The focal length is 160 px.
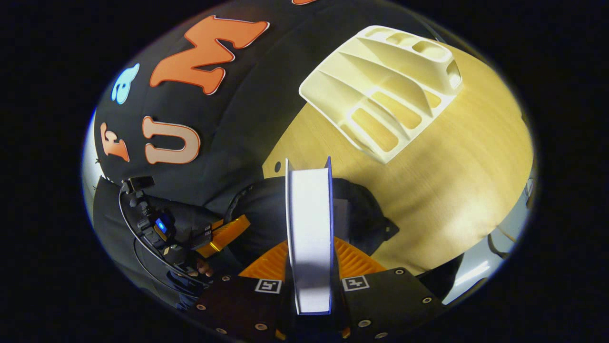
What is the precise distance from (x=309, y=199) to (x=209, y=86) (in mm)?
527

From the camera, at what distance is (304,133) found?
580 millimetres

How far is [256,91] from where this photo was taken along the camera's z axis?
449mm

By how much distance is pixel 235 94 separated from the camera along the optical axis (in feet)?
1.386

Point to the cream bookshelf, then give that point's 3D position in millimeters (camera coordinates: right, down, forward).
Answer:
(386, 90), at (229, -271, 323)

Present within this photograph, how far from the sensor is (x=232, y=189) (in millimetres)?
918

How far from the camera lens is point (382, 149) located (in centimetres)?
33.1

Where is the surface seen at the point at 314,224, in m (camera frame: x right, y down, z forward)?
(0.007, 0.043, 0.112)

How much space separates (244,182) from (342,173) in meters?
0.686

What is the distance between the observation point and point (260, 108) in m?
0.526

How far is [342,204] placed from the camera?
0.335 metres

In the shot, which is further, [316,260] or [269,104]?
[269,104]

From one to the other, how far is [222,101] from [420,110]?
0.606 metres

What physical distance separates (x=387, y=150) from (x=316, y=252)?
0.315m

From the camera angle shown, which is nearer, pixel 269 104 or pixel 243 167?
pixel 269 104

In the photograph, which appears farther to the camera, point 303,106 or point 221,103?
point 303,106

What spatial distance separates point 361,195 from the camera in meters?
0.318

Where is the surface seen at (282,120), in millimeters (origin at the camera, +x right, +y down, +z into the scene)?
(-98, -274, 631)
